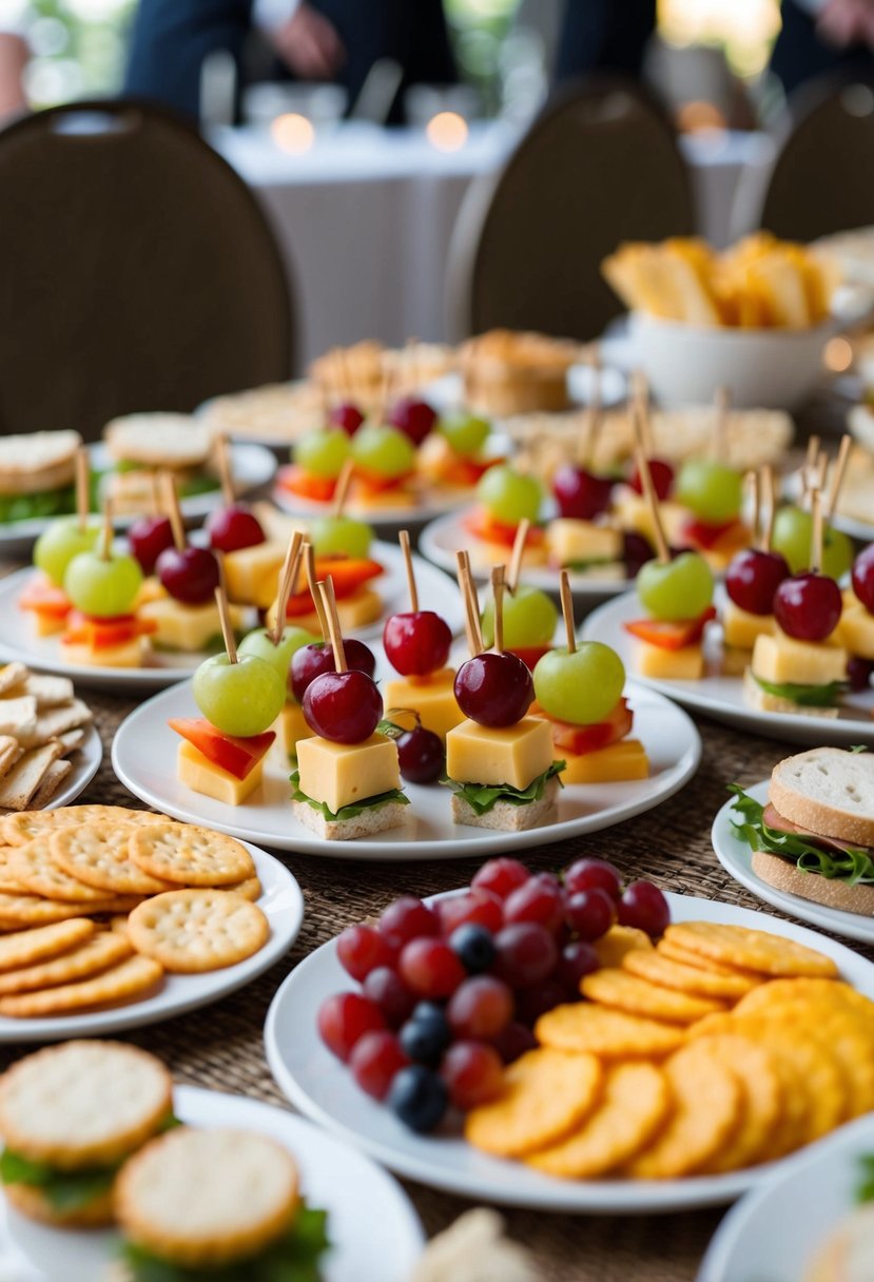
Out of the white bowl @ (730, 363) and the cheese cube @ (499, 753), the one that is bigger in person is the white bowl.
From the image, the width of the green grape @ (580, 682) is estimated at 3.0 centimeters.
Measured across, the round cracker @ (219, 1200) comes to 4.7 centimeters.
The range from the camera to the white bowl @ (730, 363) is 130.1 centimeters.
At its longest, the white round plate @ (426, 807) measures roughly 19.9 centimeters.
